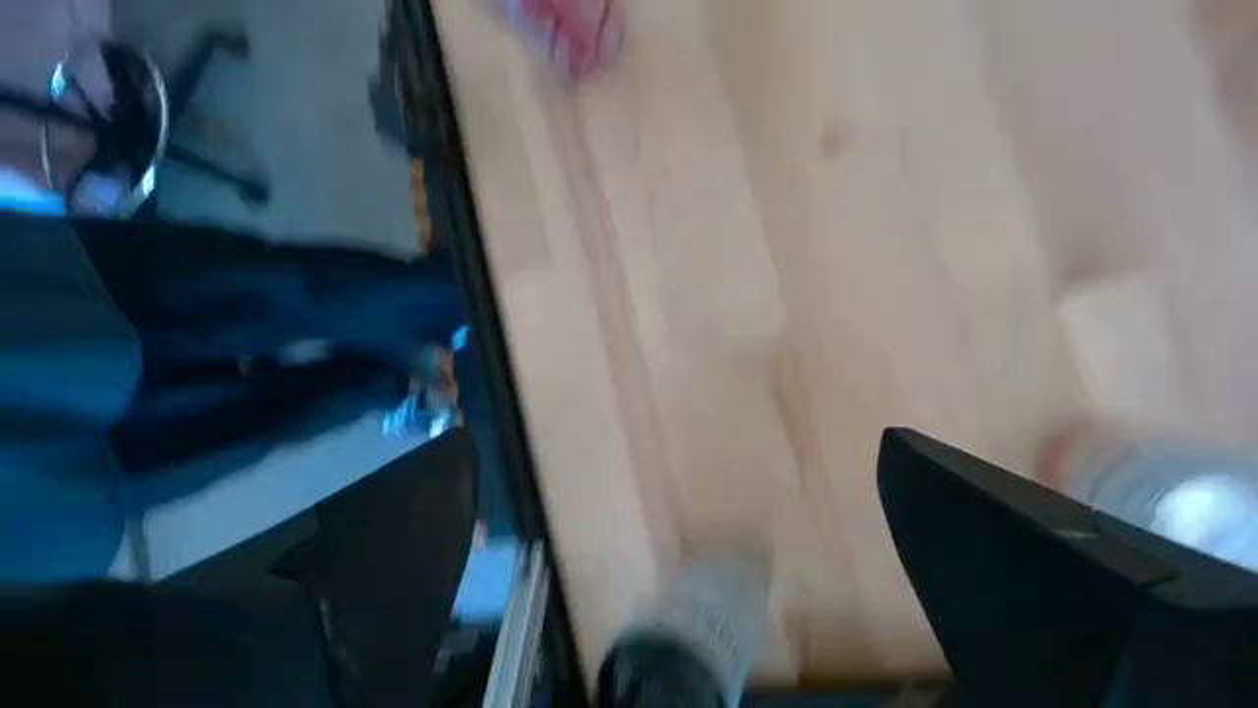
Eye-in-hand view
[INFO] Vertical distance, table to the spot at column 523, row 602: 21 millimetres
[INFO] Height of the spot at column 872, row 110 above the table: 0 millimetres
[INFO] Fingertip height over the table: 293 millimetres
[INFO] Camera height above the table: 400 millimetres
